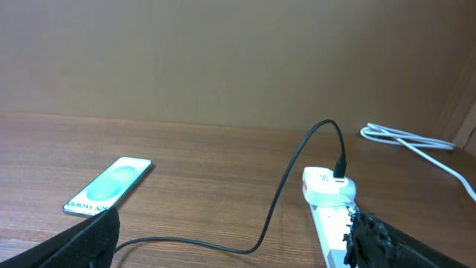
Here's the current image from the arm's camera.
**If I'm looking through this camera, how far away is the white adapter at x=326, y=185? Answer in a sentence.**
The distance from the camera to the white adapter at x=326, y=185 is 33.6 centimeters.

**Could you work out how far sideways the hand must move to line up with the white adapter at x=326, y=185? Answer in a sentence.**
Centering the tool tip on the white adapter at x=326, y=185 calls for a sideways translation of 12.6 centimeters right.

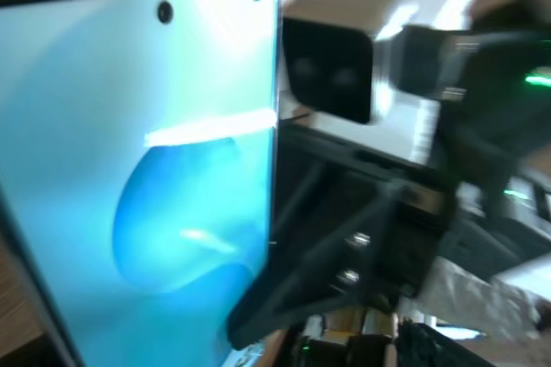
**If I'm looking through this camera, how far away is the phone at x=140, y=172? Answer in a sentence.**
The distance from the camera to the phone at x=140, y=172 is 7.4 centimeters.

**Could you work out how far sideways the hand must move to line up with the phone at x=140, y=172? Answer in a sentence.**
Centering the tool tip on the phone at x=140, y=172 calls for a sideways translation of 2.2 centimeters left.

